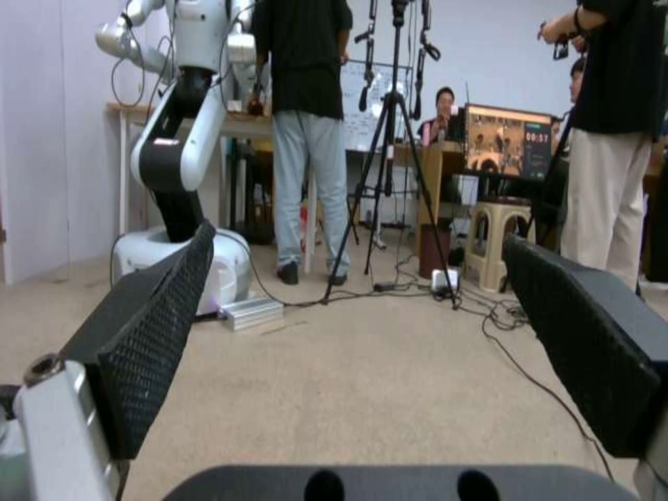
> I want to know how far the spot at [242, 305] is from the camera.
1.42m
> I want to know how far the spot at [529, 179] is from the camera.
2.06m
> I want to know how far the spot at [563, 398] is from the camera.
1.09m
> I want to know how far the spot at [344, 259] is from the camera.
2.03m
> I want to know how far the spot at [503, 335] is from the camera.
1.52m
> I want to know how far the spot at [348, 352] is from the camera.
1.25m
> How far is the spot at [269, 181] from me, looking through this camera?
3.75m
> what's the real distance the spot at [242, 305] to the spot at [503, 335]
1.15m
